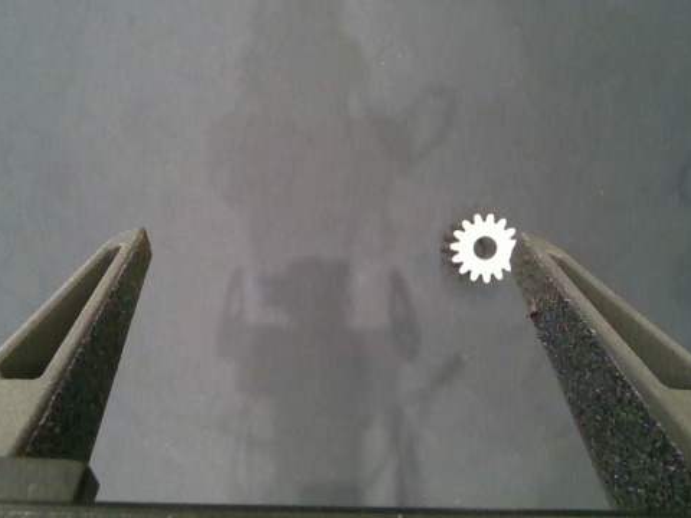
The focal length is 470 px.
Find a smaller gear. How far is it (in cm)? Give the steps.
Location: (482, 243)
Endpoints: (482, 217), (482, 279)
Apparent size = 279 - 217 = 62 px
Physical size ≈ 3.9 cm
Depth = focal length × physical size / apparent size = 470 × 3.9 / 62 = 29.6 cm
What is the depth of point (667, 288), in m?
0.307
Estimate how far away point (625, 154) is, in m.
0.308
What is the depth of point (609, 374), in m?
0.084
